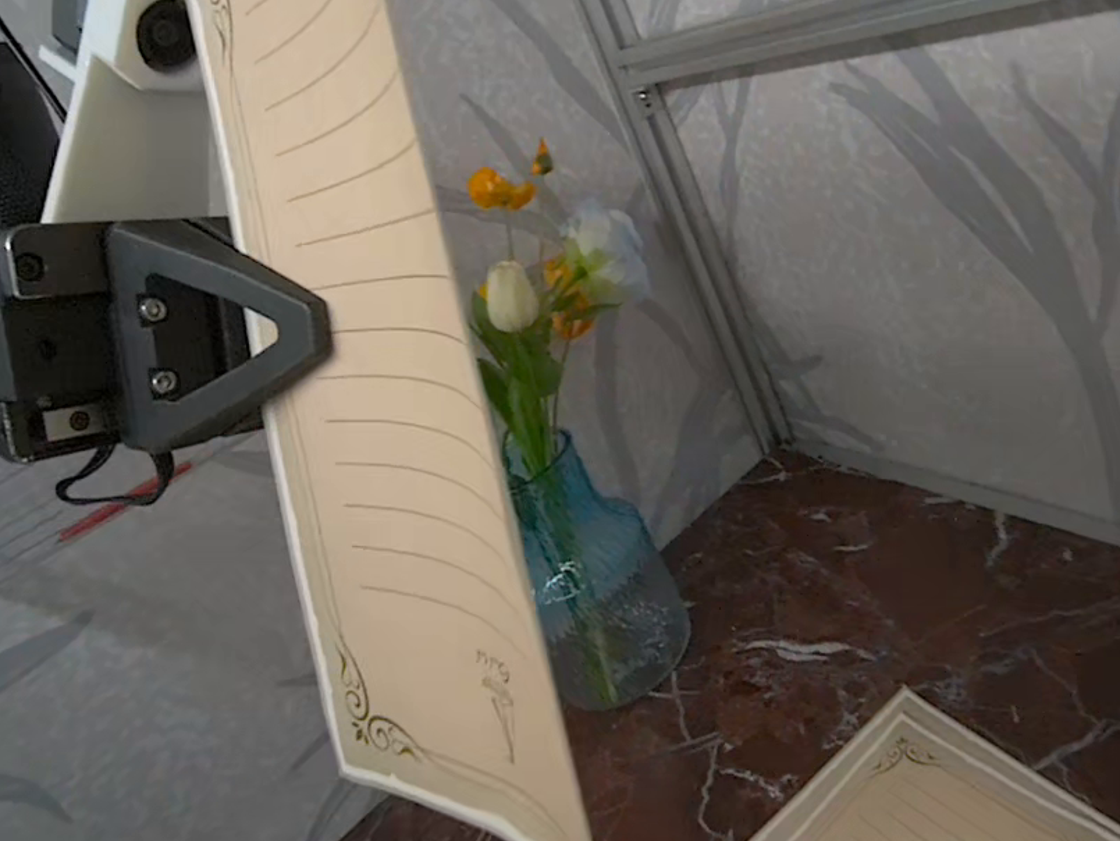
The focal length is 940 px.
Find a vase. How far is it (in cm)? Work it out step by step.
Position in the image: (600, 572)
Endpoints: (572, 445), (633, 699)
Size in the image = sqrt((633 - 572)^2 + (699 - 445)^2) = 261 px
True size ≈ 19.5 cm
Distance from the camera = focal length * true size / size in the image = 940 * 19.5 / 261 = 70.2 cm
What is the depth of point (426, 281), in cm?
24.0
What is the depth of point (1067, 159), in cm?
59.9
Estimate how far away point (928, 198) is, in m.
0.701
